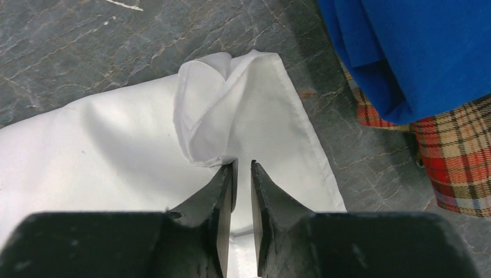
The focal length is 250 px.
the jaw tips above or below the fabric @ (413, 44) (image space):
Below.
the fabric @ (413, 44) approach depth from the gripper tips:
1.8 cm.
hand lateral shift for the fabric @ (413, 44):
Right by 7.5 cm.
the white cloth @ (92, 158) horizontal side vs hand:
Left.
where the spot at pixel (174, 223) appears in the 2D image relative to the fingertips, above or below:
Below.
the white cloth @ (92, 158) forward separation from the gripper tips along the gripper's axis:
1.7 cm.
